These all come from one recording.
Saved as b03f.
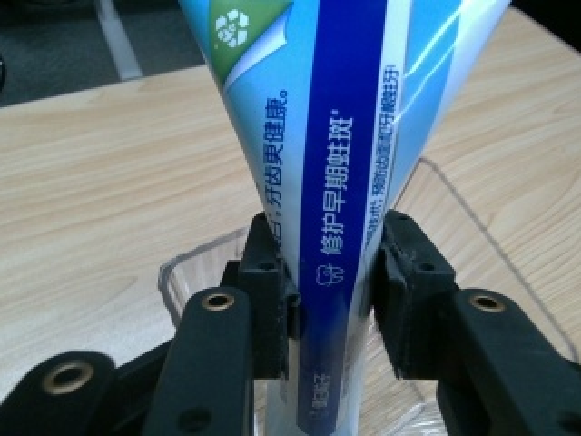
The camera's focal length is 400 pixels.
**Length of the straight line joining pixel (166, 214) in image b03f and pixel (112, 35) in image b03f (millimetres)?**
Around 1357 mm.

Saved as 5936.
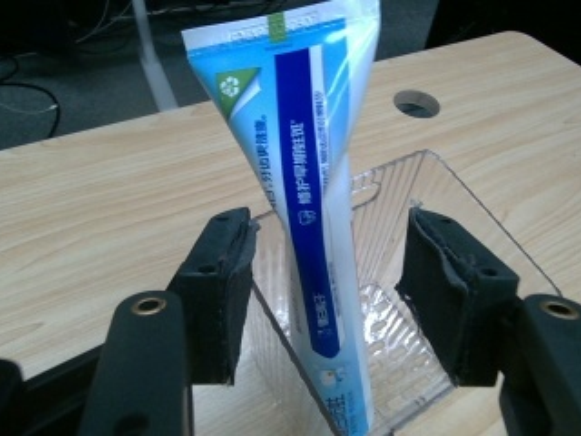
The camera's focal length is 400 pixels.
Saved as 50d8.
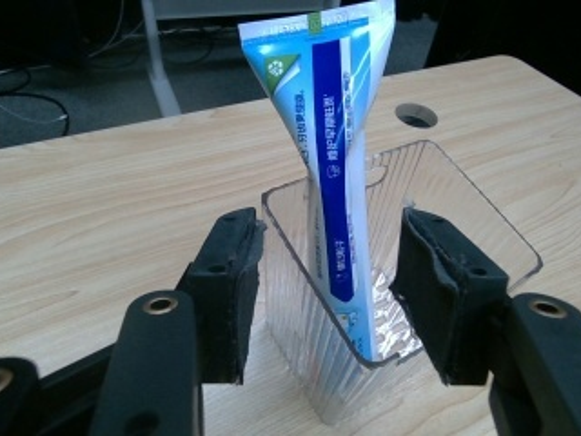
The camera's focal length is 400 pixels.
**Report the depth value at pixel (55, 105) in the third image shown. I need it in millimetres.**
Around 1452 mm.

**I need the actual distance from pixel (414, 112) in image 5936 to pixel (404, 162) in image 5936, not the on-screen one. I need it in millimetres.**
Around 243 mm.

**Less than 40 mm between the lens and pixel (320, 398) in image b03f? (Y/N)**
N.

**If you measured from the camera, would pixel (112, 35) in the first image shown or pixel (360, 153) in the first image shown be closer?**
Pixel (360, 153) in the first image shown.

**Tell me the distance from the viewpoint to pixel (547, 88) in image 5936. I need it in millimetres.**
Around 448 mm.

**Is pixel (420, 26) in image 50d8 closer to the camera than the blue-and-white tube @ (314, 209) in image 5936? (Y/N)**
N.

